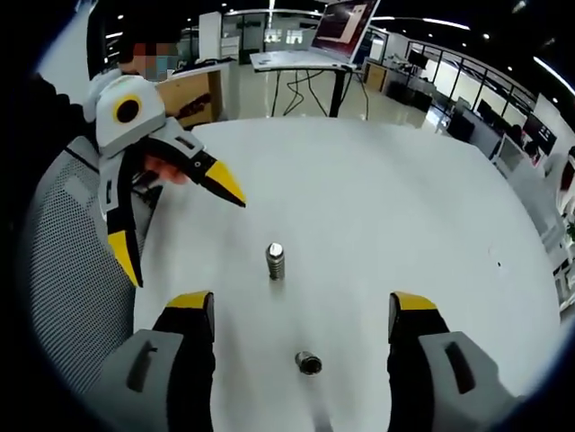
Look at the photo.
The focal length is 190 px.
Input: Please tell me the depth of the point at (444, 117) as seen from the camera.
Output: About 126.2 inches
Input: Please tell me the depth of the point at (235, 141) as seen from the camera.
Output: About 14.1 inches
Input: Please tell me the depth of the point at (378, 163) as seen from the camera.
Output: About 13.5 inches
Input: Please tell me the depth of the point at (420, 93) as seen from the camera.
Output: About 120.9 inches
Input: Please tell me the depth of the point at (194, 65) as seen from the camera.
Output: About 51.2 inches
